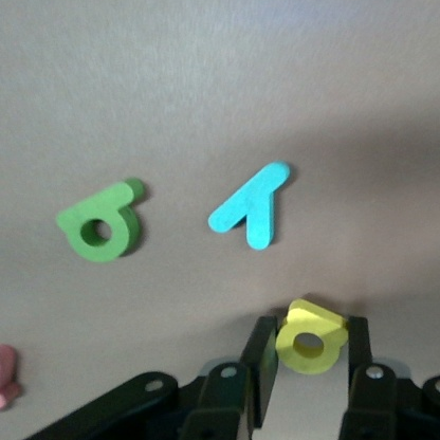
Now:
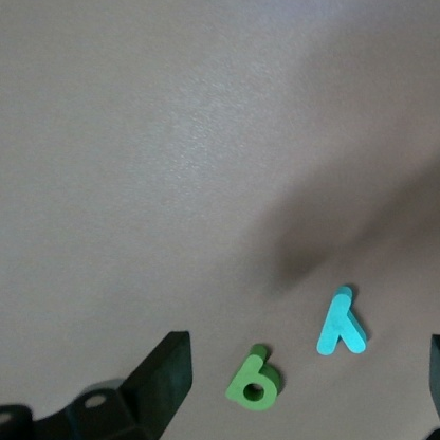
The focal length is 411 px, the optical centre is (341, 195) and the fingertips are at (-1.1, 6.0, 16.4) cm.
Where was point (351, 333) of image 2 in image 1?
[260, 222]
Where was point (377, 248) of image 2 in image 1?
[346, 141]
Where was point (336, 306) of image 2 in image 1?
[263, 178]
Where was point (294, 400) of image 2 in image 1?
[140, 270]
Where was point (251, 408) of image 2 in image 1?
[79, 252]
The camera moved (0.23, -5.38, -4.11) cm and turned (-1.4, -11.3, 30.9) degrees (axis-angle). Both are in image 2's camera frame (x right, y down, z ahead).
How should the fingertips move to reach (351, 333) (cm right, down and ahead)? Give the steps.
Same point in image 1: (260, 222)
Lens distortion: small
Corrected for the turn = (260, 222) rotated by (1.4, 11.3, -30.9) degrees = (361, 228)
Parallax in y = 228 − 333 = -105 px
Pixels from centre = 228 − 195 = 33 px
Depth = (focal length × move down − pixels from centre × move ahead) ÷ parallax = (411 × (-5.38) − 33 × (-4.11)) ÷ (-105) = (-2211.18 − (-135.63)) ÷ (-105) = -2075.55 ÷ (-105) = 19.8 cm
Right of the camera = (x − centre x) × depth ÷ focal length = (351 − 341) × 19.8 ÷ 411 = 0.5 cm
Down from the camera = (y − centre y) × depth ÷ focal length = (333 − 195) × 19.8 ÷ 411 = 6.6 cm
Offset = (right, down, depth) − fingertips = (0.5, 6.6, 19.8) − (-1.1, 6.0, 16.4) = (1.6, 0.6, 3.4) cm
Would closing now pinch that exact spot? no
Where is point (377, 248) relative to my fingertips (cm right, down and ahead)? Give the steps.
Same point in image 1: (346, 141)
Lens distortion: small
Corrected for the turn = (346, 141) rotated by (1.4, 11.3, -30.9) degrees = (392, 114)
Parallax in y = 114 − 248 = -134 px
Pixels from centre = 114 − 195 = -81 px
Depth = (focal length × move down − pixels from centre × move ahead) ÷ parallax = (411 × (-5.38) − (-81) × (-4.11)) ÷ (-134) = (-2211.18 − 332.91) ÷ (-134) = -2544.09 ÷ (-134) = 19.0 cm
Right of the camera = (x − centre x) × depth ÷ focal length = (377 − 341) × 19.0 ÷ 411 = 1.7 cm
Down from the camera = (y − centre y) × depth ÷ focal length = (248 − 195) × 19.0 ÷ 411 = 2.5 cm
Offset = (right, down, depth) − fingertips = (1.7, 2.5, 19.0) − (-1.1, 6.0, 16.4) = (2.8, -3.5, 2.6) cm
Would closing now pinch that exact spot? no
